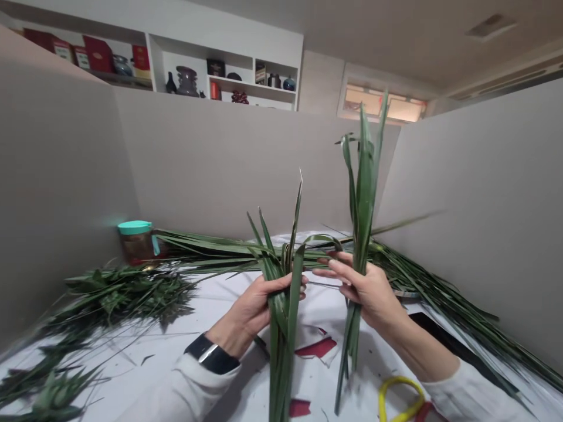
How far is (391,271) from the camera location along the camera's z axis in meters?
0.464

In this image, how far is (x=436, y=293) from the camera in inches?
15.18

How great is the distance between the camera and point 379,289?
217 millimetres

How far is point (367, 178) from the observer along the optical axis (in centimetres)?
30.0

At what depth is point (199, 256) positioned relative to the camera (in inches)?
24.62

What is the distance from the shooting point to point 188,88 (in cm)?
174.8

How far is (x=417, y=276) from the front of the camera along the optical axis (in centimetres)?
43.5

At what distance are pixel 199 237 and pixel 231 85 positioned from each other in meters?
2.005

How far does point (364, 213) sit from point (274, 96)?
2118 mm

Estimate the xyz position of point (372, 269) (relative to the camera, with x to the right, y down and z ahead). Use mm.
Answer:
(133, 115, 255)

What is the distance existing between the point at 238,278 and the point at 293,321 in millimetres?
313

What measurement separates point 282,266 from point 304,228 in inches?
13.45

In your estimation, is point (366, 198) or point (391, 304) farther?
point (366, 198)

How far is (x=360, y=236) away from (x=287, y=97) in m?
2.191

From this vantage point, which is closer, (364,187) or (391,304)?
(391,304)

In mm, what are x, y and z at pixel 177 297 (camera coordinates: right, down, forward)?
(-228, 257, 453)

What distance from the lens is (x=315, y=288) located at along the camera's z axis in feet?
1.569

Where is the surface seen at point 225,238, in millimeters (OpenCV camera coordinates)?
(-181, 123, 650)

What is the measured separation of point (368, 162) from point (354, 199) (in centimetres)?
9.4

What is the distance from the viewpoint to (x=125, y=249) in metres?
0.563
